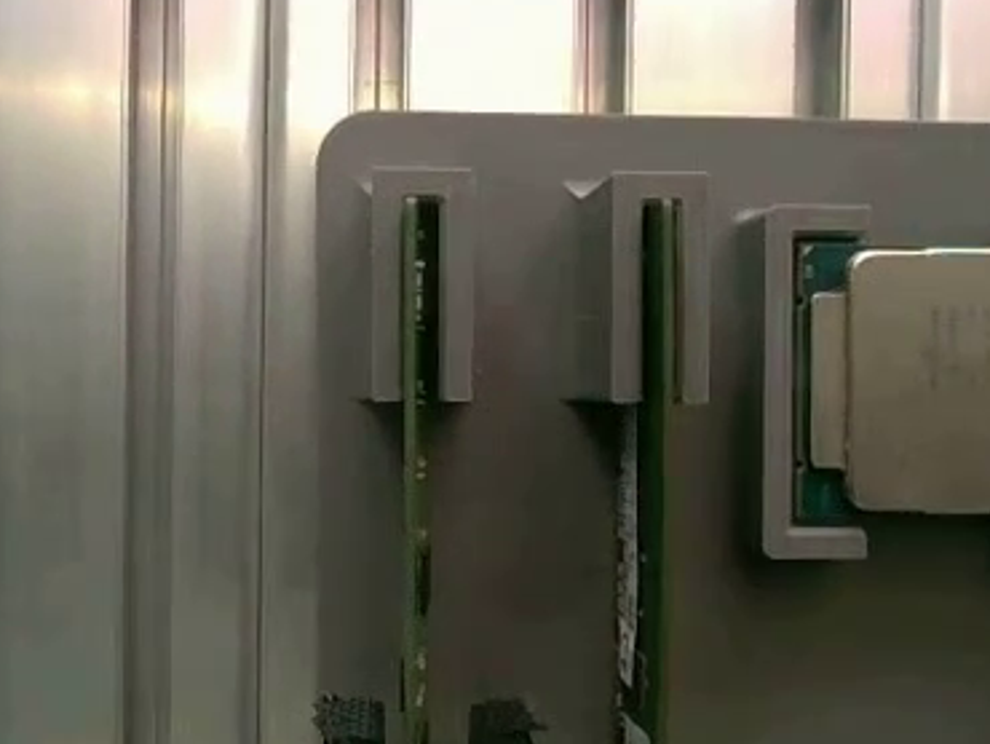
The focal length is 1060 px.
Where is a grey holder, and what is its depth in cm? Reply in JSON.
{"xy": [608, 204], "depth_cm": 16.2}
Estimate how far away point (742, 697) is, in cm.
18.4
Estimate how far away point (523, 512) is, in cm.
18.1
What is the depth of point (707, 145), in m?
0.184
